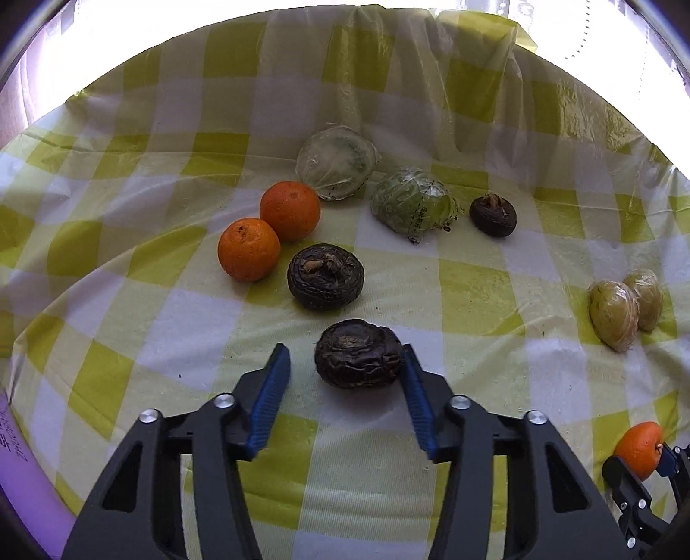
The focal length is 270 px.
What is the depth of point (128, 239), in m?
0.161
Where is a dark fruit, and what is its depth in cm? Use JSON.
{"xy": [358, 360], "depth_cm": 10.1}
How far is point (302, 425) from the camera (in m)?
0.107
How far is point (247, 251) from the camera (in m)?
0.139
